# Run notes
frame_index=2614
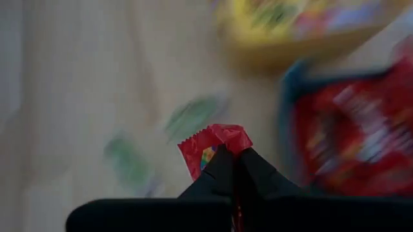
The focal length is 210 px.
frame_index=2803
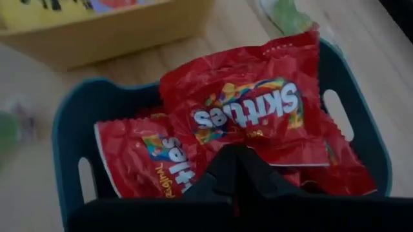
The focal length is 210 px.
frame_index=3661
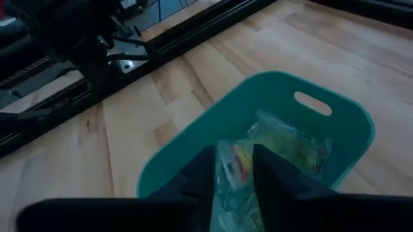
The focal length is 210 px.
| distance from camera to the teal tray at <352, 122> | 5.7 in |
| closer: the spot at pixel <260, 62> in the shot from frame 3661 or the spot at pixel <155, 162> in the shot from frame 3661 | the spot at pixel <155, 162> in the shot from frame 3661 |
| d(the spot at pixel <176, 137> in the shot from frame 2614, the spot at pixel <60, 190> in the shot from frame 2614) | 4.4 in |
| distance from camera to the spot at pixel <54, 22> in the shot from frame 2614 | 10.0 in |
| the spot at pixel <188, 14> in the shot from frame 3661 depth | 18.5 in |
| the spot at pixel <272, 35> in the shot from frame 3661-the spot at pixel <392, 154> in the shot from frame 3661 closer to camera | the spot at pixel <392, 154> in the shot from frame 3661 |
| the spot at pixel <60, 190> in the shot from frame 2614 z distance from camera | 7.3 in |
